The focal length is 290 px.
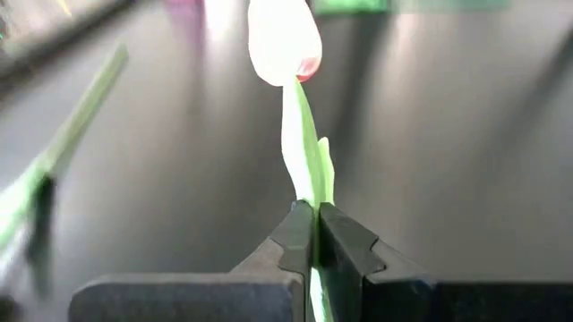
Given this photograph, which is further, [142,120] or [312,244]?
[142,120]

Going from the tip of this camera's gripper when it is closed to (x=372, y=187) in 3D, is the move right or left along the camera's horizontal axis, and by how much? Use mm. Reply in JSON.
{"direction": "right", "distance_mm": 54}

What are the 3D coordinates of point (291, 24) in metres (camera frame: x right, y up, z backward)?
(0.001, 0.059, -0.123)

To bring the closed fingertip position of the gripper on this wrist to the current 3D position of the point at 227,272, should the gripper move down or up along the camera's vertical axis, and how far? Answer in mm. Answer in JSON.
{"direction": "down", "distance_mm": 51}

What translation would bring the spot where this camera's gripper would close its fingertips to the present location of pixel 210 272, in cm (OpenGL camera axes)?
(-6.0, -5.1, -7.6)

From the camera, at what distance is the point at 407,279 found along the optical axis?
0.124 feet

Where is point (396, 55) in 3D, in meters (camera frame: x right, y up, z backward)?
(0.126, 0.127, -0.340)

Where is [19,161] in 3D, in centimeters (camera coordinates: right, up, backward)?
(-23.7, 0.2, -25.2)

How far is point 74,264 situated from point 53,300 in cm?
2.3

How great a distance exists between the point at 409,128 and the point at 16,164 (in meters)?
0.349

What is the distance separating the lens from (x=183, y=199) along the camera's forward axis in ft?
0.727

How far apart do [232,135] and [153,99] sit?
0.346ft

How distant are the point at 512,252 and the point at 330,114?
6.92 inches

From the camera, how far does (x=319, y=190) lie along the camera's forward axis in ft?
0.357

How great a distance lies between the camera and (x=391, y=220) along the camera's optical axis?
0.675ft

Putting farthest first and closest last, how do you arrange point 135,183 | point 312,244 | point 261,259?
point 135,183
point 312,244
point 261,259

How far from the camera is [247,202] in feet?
0.715

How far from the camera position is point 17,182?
0.774ft

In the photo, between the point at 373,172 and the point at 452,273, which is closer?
the point at 452,273

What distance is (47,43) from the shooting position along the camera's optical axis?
35.2cm

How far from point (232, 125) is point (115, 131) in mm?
110

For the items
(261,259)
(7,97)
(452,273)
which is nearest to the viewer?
(261,259)

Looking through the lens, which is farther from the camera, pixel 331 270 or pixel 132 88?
pixel 132 88

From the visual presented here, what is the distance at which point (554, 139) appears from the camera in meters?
0.251

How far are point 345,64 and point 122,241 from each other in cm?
27.8

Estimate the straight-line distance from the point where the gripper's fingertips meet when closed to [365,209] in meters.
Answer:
0.113

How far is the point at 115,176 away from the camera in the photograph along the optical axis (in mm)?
238
